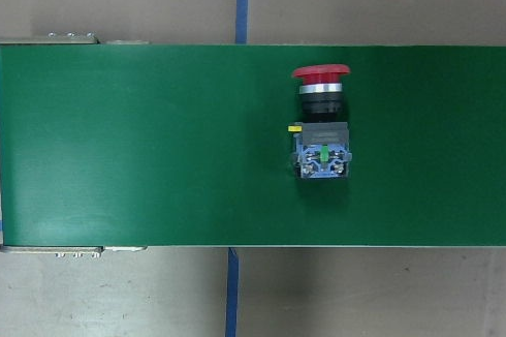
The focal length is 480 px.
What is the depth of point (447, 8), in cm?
41.4
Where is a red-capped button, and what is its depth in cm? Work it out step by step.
Position in the image: (327, 72)
Opposite edges: (292, 75), (349, 72)
Size in the image = sqrt((349 - 292)**2 + (75 - 72)**2) = 57 px
True size ~ 4.1 cm
Distance from the camera = focal length * true size / size in the image = 480 * 4.1 / 57 = 34.5 cm
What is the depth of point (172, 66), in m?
0.35
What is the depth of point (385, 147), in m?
0.36
